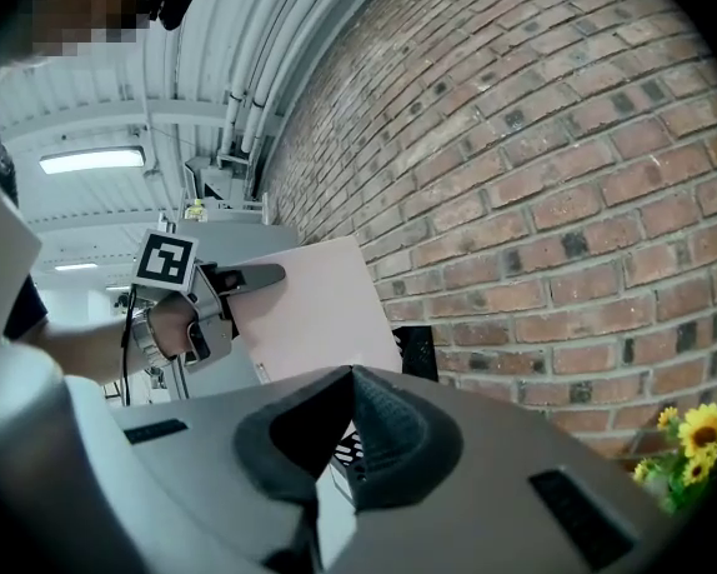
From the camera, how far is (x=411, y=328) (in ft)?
1.435

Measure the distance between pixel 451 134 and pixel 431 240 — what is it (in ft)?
0.762

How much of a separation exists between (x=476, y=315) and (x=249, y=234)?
2.491ft

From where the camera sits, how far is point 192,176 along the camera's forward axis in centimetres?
131.1

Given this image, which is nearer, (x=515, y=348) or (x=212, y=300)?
(x=212, y=300)

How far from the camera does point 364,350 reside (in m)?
0.320

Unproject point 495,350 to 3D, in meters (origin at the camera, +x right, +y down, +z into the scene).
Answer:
(0.250, 0.119, 0.297)

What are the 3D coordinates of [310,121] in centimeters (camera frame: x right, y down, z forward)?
(-24.9, -86.4, 76.7)

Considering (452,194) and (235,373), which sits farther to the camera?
(235,373)

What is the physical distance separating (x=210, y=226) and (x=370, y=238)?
574 mm

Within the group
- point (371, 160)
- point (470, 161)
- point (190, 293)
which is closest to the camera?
point (190, 293)

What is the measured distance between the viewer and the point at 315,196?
766 mm

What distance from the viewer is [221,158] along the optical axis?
3.957 ft

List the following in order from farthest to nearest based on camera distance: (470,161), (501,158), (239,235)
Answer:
(239,235), (470,161), (501,158)

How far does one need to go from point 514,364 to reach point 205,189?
2335mm

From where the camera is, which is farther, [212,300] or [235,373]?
[235,373]

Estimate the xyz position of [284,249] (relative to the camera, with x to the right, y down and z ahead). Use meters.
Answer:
(-0.303, -0.151, 0.725)

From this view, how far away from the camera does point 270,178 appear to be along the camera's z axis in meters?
1.402

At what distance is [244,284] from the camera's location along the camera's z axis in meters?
0.211

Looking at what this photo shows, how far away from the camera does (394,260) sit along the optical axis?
469 millimetres

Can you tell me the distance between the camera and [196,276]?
0.536ft

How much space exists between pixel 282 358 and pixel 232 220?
129.4 cm

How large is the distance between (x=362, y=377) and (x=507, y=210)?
0.343 m
